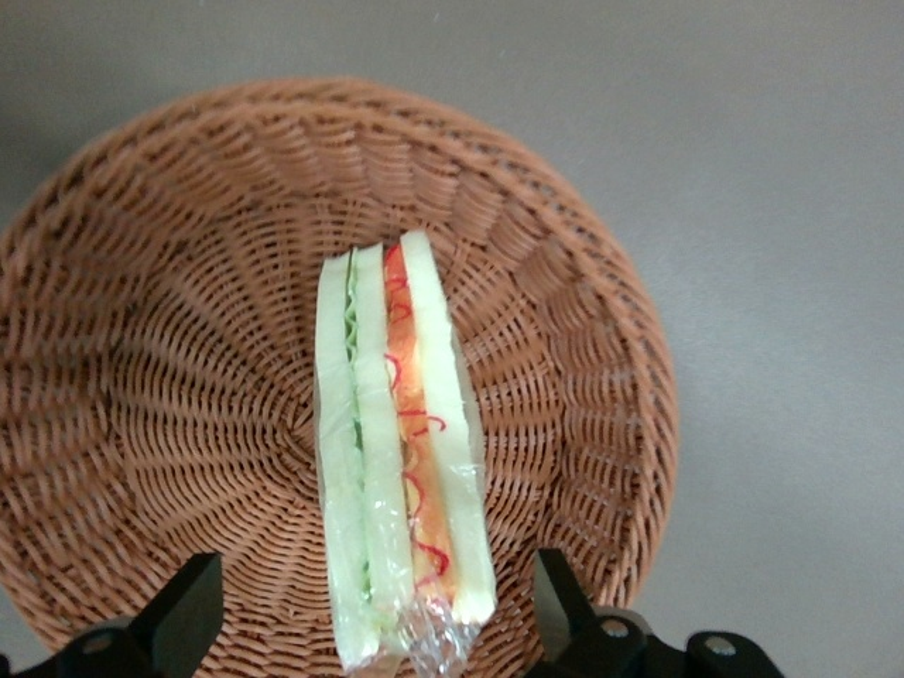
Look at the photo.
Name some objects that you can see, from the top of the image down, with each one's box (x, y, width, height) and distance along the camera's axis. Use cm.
brown wicker basket: [0, 79, 677, 598]; 25.0 cm
wrapped sandwich: [315, 232, 181, 443]; 17.6 cm

